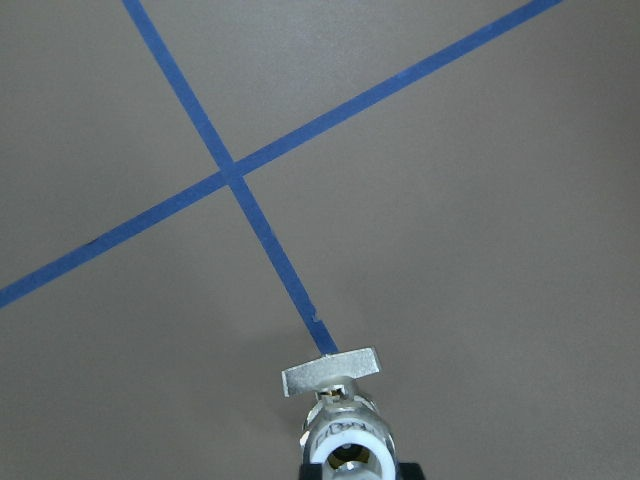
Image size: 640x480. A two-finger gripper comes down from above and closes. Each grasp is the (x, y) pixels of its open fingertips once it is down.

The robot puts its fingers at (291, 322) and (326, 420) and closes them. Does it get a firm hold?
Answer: Yes

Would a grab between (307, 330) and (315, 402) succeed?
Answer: Yes

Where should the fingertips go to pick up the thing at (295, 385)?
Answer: [[324, 329], [336, 407]]

